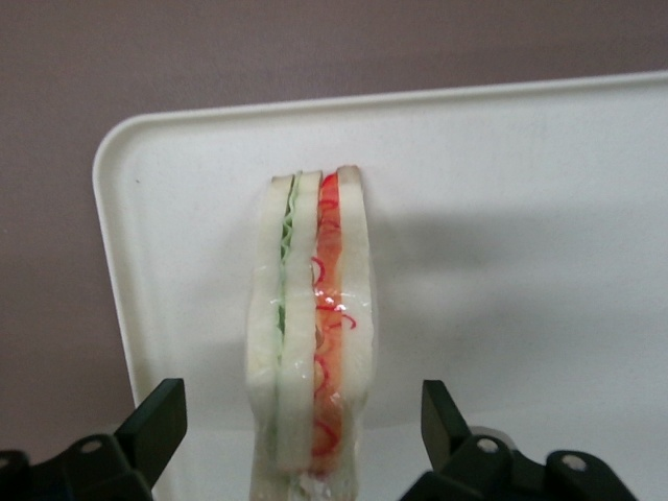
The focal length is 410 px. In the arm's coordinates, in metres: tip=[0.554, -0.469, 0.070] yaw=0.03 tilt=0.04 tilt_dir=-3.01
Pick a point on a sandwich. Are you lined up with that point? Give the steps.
Sandwich: pixel (311, 333)
Going straight down, the gripper lands at: (306, 385)
Gap right in the image ≈ 0.005 m
Gap up in the image ≈ 0.027 m
Image right, in the arm's axes = (cos(yaw), sin(yaw)) = (cos(0.03), sin(0.03)) = (1.000, 0.030)
Image up, in the arm's axes = (-sin(yaw), cos(yaw)) = (-0.030, 1.000)
Move = gap right * image right + gap up * image up = 0.005 * (1.000, 0.030) + 0.027 * (-0.030, 1.000) = (0.004, 0.027) m
Goal = tip + move = (0.554, -0.469) + (0.004, 0.027) = (0.558, -0.442) m
Length of the move = sqrt(0.004^2 + 0.027^2) = 0.027 m
Lined up (within 0.02 m)? 0.027 >= 0.02, so no
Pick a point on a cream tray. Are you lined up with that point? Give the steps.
Cream tray: pixel (501, 230)
Going straight down, the gripper lands at: (306, 385)
Gap right in the image ≈ 0.099 m
Gap up in the image ≈ 0.055 m
Image right, in the arm's axes = (cos(yaw), sin(yaw)) = (cos(0.03), sin(0.03)) = (1.000, 0.030)
Image up, in the arm's axes = (-sin(yaw), cos(yaw)) = (-0.030, 1.000)
Move = gap right * image right + gap up * image up = 0.099 * (1.000, 0.030) + 0.055 * (-0.030, 1.000) = (0.097, 0.058) m
Goal = tip + move = (0.554, -0.469) + (0.097, 0.058) = (0.651, -0.411) m
Length of the move = sqrt(0.097^2 + 0.058^2) = 0.113 m
Lined up (within 0.02 m)? 0.113 >= 0.02, so no
